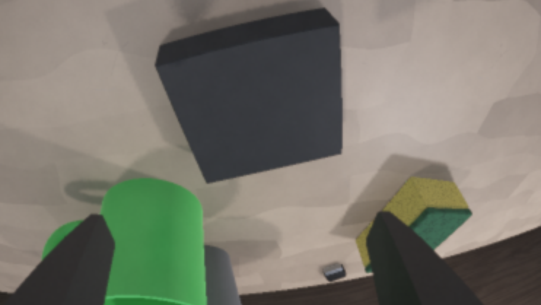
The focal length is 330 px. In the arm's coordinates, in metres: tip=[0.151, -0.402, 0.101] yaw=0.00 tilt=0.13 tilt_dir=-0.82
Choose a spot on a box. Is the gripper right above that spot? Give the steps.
Box: at (257, 92)
Where the gripper would land: (225, 93)
Offset right in the image ≈ 0.015 m
Offset up in the image ≈ 0.000 m
Image right, in the arm's axes = (cos(yaw), sin(yaw)) = (cos(0.00), sin(0.00)) = (1.000, 0.000)
Image up, in the arm's axes = (-sin(yaw), cos(yaw)) = (0.000, 1.000)
Move = offset right × image right + offset up × image up = 0.015 × (1.000, 0.000) + 0.000 × (0.000, 1.000) = (0.015, 0.000) m
Goal = tip + move = (0.151, -0.402) + (0.015, 0.000) = (0.166, -0.402) m
Distance to move = √(0.015² + 0.000²) = 0.015 m
Lined up (within 0.02 m)? 0.015 < 0.02, so yes
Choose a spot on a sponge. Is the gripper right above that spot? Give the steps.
Sponge: at (425, 212)
Where the gripper would land: (225, 93)
Offset right in the image ≈ 0.145 m
Offset up in the image ≈ -0.102 m
Image right, in the arm's axes = (cos(yaw), sin(yaw)) = (cos(0.00), sin(0.00)) = (1.000, 0.000)
Image up, in the arm's axes = (-sin(yaw), cos(yaw)) = (0.000, 1.000)
Move = offset right × image right + offset up × image up = 0.145 × (1.000, 0.000) + (-0.102) × (0.000, 1.000) = (0.145, -0.102) m
Goal = tip + move = (0.151, -0.402) + (0.145, -0.102) = (0.296, -0.504) m
Distance to move = √(0.145² + (-0.102)²) = 0.177 m
Lined up (within 0.02 m)? 0.177 ≥ 0.02, so no
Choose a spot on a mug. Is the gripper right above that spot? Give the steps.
Mug: at (152, 257)
Where the gripper would land: (225, 93)
Offset right in the image ≈ -0.047 m
Offset up in the image ≈ -0.078 m
Image right, in the arm's axes = (cos(yaw), sin(yaw)) = (cos(0.00), sin(0.00)) = (1.000, 0.000)
Image up, in the arm's axes = (-sin(yaw), cos(yaw)) = (0.000, 1.000)
Move = offset right × image right + offset up × image up = -0.047 × (1.000, 0.000) + (-0.078) × (0.000, 1.000) = (-0.047, -0.078) m
Goal = tip + move = (0.151, -0.402) + (-0.047, -0.078) = (0.104, -0.480) m
Distance to move = √((-0.047)² + (-0.078)²) = 0.091 m
Lined up (within 0.02 m)? 0.091 ≥ 0.02, so no
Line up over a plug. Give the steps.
Plug: at (334, 272)
Where the gripper would land: (225, 93)
Offset right in the image ≈ 0.111 m
Offset up in the image ≈ -0.246 m
Image right, in the arm's axes = (cos(yaw), sin(yaw)) = (cos(0.00), sin(0.00)) = (1.000, 0.000)
Image up, in the arm's axes = (-sin(yaw), cos(yaw)) = (0.000, 1.000)
Move = offset right × image right + offset up × image up = 0.111 × (1.000, 0.000) + (-0.246) × (0.000, 1.000) = (0.111, -0.246) m
Goal = tip + move = (0.151, -0.402) + (0.111, -0.246) = (0.262, -0.648) m
Distance to move = √(0.111² + (-0.246)²) = 0.270 m
Already lined up (within 0.02 m)? 0.270 ≥ 0.02, so no
